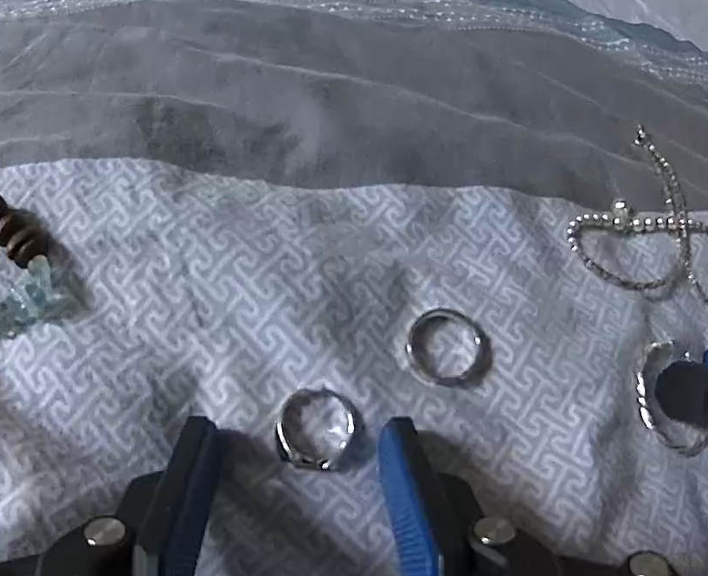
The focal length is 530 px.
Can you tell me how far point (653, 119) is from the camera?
25.2cm

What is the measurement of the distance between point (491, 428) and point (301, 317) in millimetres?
55

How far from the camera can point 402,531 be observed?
91 mm

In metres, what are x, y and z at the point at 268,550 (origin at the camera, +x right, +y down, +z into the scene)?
(-0.016, 0.054, 0.098)

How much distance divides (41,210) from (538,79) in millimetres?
234

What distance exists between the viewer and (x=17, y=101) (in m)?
0.163

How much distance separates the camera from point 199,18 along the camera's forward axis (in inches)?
8.98

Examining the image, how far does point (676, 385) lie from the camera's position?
0.444 feet

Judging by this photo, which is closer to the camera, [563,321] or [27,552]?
[27,552]

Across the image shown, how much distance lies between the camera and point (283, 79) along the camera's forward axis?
196mm

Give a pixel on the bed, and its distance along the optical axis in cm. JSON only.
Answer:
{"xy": [309, 100], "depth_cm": 18.9}

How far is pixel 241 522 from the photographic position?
0.101m

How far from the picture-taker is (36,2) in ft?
0.757

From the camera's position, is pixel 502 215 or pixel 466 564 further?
pixel 502 215

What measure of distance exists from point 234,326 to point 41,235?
0.204 ft

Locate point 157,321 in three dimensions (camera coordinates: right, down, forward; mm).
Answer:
(-48, 8, 124)

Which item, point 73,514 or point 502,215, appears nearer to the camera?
point 73,514

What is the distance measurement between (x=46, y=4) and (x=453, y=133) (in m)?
0.231
